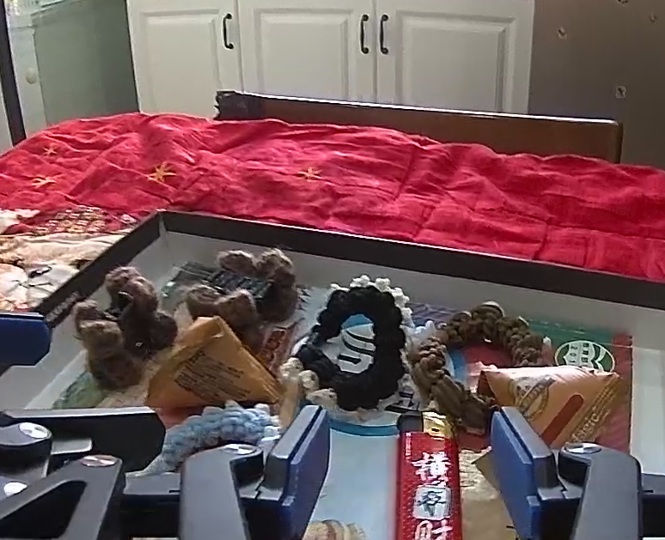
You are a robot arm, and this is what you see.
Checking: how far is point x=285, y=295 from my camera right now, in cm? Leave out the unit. 33.2
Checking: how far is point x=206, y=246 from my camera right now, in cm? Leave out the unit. 38.7
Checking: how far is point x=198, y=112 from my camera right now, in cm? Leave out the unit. 207.2
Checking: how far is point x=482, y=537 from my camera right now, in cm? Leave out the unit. 21.6
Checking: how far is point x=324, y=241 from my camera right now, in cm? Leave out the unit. 35.6
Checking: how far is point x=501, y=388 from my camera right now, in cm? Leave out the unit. 24.4
